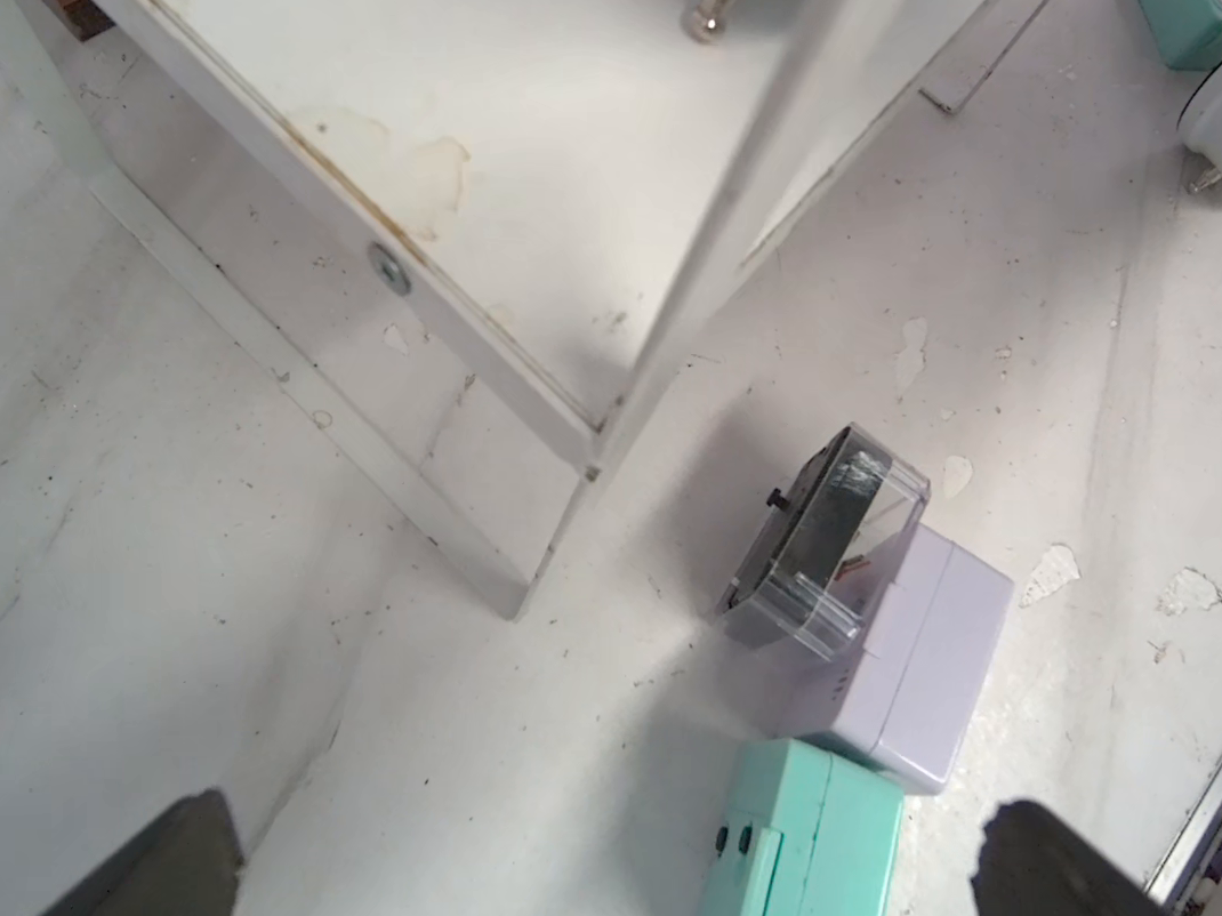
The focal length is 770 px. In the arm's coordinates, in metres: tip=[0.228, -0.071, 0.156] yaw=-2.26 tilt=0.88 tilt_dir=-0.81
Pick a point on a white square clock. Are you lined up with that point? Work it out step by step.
White square clock: at (917, 671)
Where the gripper would land if lowered straight down: (548, 794)
Error right in the image ≈ 0.090 m
Error up in the image ≈ 0.029 m
Image right, in the arm's axes = (cos(yaw), sin(yaw)) = (cos(-2.26), sin(-2.26)) = (-0.636, -0.772)
Image up, in the arm's axes = (-sin(yaw), cos(yaw)) = (0.772, -0.636)
Move = error right × image right + error up × image up = 0.090 × (-0.636, -0.772) + 0.029 × (0.772, -0.636) = (-0.035, -0.088) m
Goal = tip + move = (0.228, -0.071) + (-0.035, -0.088) = (0.193, -0.159) m
Distance to move = √((-0.035)² + (-0.088)²) = 0.095 m
Lined up (within 0.02 m)? 0.095 ≥ 0.02, so no
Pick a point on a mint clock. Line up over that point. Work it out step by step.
Mint clock: at (803, 907)
Where the gripper would land if lowered straight down: (548, 794)
Error right in the image ≈ 0.055 m
Error up in the image ≈ -0.020 m
Image right, in the arm's axes = (cos(yaw), sin(yaw)) = (cos(-2.26), sin(-2.26)) = (-0.636, -0.772)
Image up, in the arm's axes = (-sin(yaw), cos(yaw)) = (0.772, -0.636)
Move = error right × image right + error up × image up = 0.055 × (-0.636, -0.772) + (-0.020) × (0.772, -0.636) = (-0.050, -0.030) m
Goal = tip + move = (0.228, -0.071) + (-0.050, -0.030) = (0.178, -0.101) m
Distance to move = √((-0.050)² + (-0.030)²) = 0.058 m
Lined up before the move (within 0.02 m)? 0.058 ≥ 0.02, so no
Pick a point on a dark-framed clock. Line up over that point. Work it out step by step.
Dark-framed clock: at (828, 539)
Where the gripper would land if lowered straight down: (548, 794)
Error right in the image ≈ 0.071 m
Error up in the image ≈ 0.061 m
Image right, in the arm's axes = (cos(yaw), sin(yaw)) = (cos(-2.26), sin(-2.26)) = (-0.636, -0.772)
Image up, in the arm's axes = (-sin(yaw), cos(yaw)) = (0.772, -0.636)
Move = error right × image right + error up × image up = 0.071 × (-0.636, -0.772) + 0.061 × (0.772, -0.636) = (0.002, -0.094) m
Goal = tip + move = (0.228, -0.071) + (0.002, -0.094) = (0.230, -0.165) m
Distance to move = √(0.002² + (-0.094)²) = 0.094 m
Lined up before the move (within 0.02 m)? 0.094 ≥ 0.02, so no
